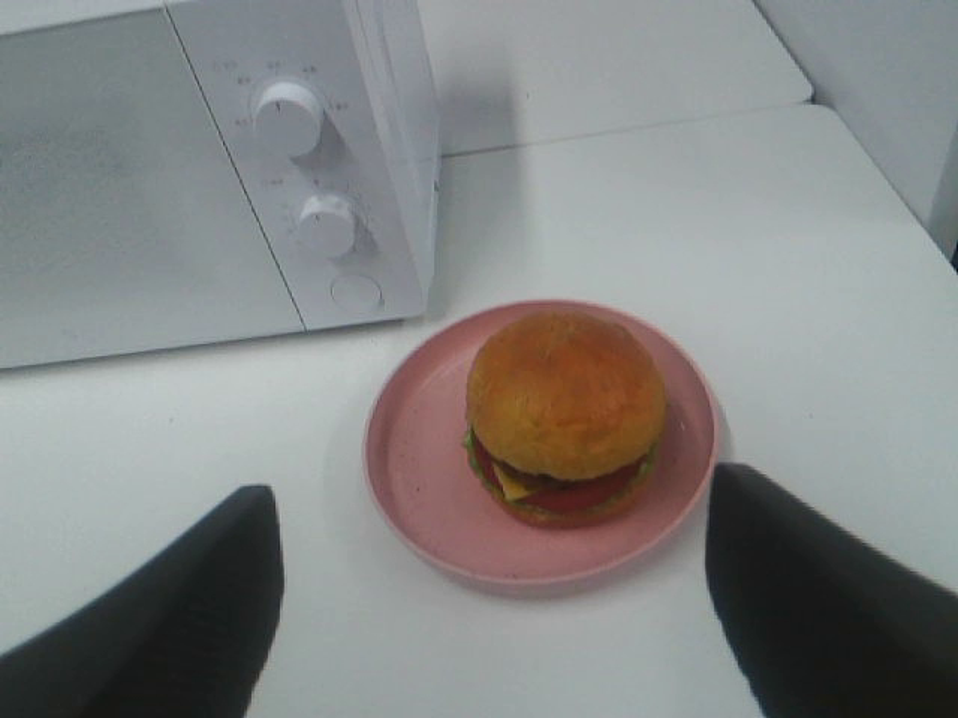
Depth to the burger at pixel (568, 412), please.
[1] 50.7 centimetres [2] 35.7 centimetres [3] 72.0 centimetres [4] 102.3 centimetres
[2] 35.7 centimetres
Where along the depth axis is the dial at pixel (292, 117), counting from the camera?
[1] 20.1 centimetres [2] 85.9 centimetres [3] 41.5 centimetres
[3] 41.5 centimetres
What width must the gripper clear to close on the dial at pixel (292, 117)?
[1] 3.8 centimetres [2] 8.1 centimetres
[1] 3.8 centimetres
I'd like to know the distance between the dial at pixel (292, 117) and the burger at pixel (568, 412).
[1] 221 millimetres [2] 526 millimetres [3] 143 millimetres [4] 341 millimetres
[1] 221 millimetres
